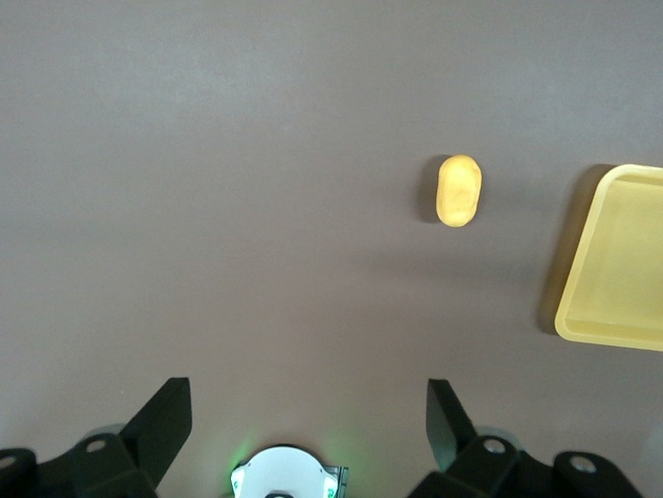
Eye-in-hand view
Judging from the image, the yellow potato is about 9.1 cm long.
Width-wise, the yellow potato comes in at 4.9 cm.
